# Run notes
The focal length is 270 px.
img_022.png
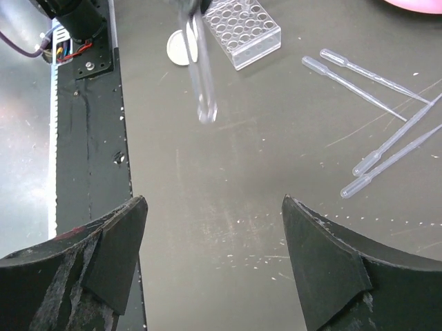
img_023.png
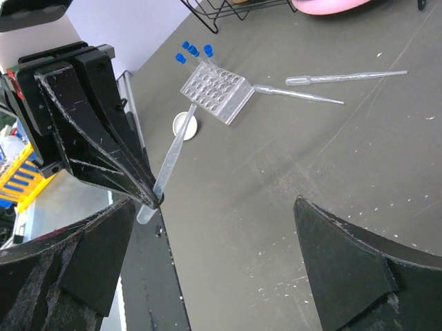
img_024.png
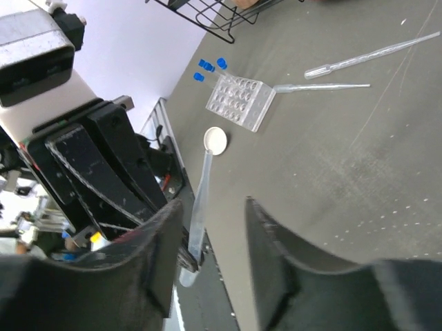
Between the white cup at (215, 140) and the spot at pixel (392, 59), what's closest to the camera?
The spot at pixel (392, 59).
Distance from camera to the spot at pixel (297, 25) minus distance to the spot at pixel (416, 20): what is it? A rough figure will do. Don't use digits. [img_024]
One hundred fifty-three millimetres.
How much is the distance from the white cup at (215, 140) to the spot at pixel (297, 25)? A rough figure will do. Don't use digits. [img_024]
Two hundred thirty-eight millimetres.
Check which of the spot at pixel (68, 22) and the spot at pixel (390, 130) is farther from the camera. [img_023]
The spot at pixel (390, 130).
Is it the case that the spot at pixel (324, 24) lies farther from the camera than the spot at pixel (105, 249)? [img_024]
Yes.
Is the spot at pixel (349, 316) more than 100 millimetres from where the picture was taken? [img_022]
No.
